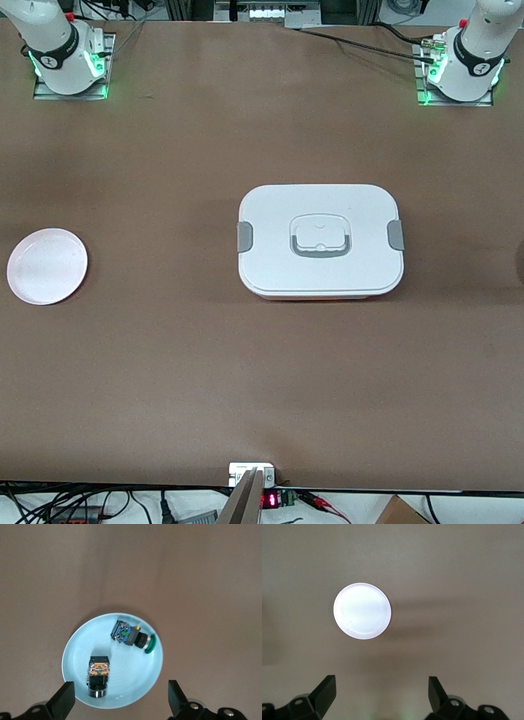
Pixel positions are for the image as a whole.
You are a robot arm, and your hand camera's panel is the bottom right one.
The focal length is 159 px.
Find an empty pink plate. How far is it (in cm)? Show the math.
Pixel: (362, 611)
Edge pixels: (333, 611), (391, 611)
Size in the image = 391 − 333 = 58 px
Physical size ≈ 18.5 cm
Distance from the camera = focal length × physical size / size in the image = 159 × 18.5 / 58 = 50.7 cm
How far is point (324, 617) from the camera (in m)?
0.53
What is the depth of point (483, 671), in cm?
56.9
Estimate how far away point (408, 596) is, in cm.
50.7
